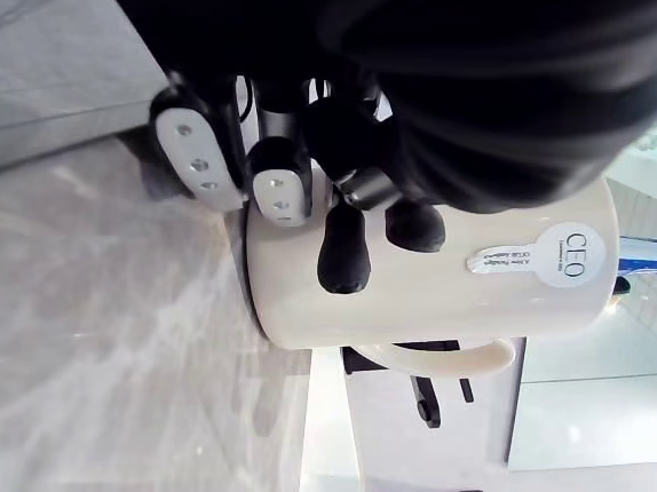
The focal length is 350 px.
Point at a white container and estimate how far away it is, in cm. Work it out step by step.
Position in the image: (418, 296)
Endpoints: (249, 271), (613, 281)
Size in pixels = √((613 − 249)² + (281 − 271)²) = 364 px
Actual size ≈ 14.4 cm
Depth = focal length × actual size ÷ size in pixels = 350 × 14.4 ÷ 364 = 13.8 cm
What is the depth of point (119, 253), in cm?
7.5
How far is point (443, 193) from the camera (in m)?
0.071
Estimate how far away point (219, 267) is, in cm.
11.7
